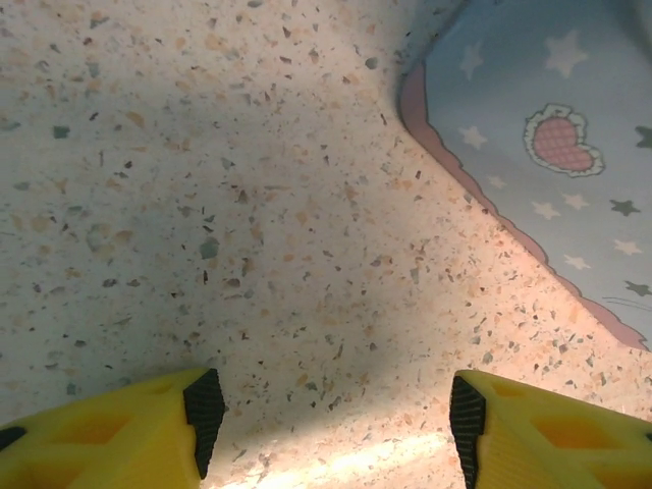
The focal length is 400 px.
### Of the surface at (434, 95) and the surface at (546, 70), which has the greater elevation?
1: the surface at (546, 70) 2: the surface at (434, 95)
1

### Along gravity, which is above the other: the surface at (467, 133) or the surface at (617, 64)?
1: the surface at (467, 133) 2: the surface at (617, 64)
2

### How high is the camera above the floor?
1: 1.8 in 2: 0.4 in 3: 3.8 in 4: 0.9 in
3

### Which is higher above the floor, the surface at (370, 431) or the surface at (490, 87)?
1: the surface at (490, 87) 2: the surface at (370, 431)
1

